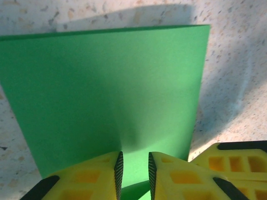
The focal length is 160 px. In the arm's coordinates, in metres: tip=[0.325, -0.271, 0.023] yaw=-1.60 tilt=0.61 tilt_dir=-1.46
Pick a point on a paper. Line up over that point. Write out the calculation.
Paper: at (104, 83)
Where the gripper would land: (131, 154)
Gap right in the picture ≈ -0.014 m
Gap up in the picture ≈ 0.048 m
Picture right, in the arm's axes = (cos(yaw), sin(yaw)) = (cos(-1.60), sin(-1.60)) = (-0.029, -1.000)
Picture up, in the arm's axes = (-sin(yaw), cos(yaw)) = (1.000, -0.029)
Move = gap right * picture right + gap up * picture up = -0.014 * (-0.029, -1.000) + 0.048 * (1.000, -0.029) = (0.048, 0.013) m
Target = tip + move = (0.325, -0.271) + (0.048, 0.013) = (0.373, -0.258) m
Distance to move = sqrt(0.048^2 + 0.013^2) = 0.050 m
Lined up already (within 0.02 m)? 0.050 >= 0.02, so no
